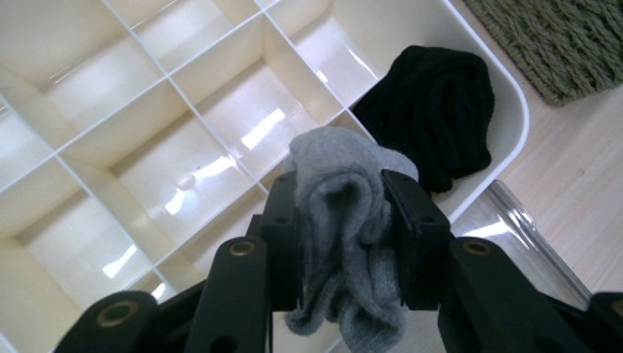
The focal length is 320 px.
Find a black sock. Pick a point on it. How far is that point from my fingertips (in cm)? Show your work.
Where the fingertips would meet: at (340, 194), depth ~ 11.2 cm
Black sock: at (434, 111), depth ~ 14.3 cm
Ahead = object depth - fingertip depth = 14.3 - 11.2 = 3.1 cm
Right of the fingertips ~ 4.5 cm
Down from the fingertips ~ -3.6 cm
Total distance = sqrt(ahead**2 + right**2 + down**2) = sqrt(3.1**2 + 4.5**2 + (-3.6)**2) = 6.5 cm
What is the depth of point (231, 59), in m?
0.17
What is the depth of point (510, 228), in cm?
22.2
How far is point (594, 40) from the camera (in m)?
0.19
